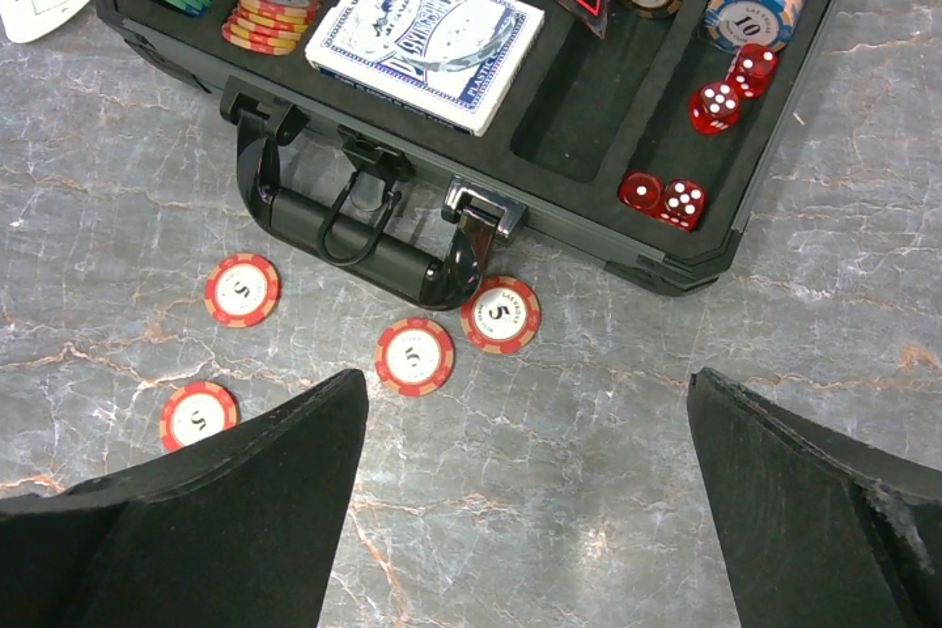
1. How far is the handle at pixel (347, 242) in front of your fingers, counting only the direction they point? Answer in cm. Reply in plain English.
For the fingertips to be even with the handle at pixel (347, 242), the arm must advance 12.0 centimeters.
2. Quick one: lateral offset from the jaws to the handle at pixel (347, 242)? Answer in cm. Reply in plain English.
The left/right displacement of the handle at pixel (347, 242) relative to the tool tip is 8.8 centimeters to the left.
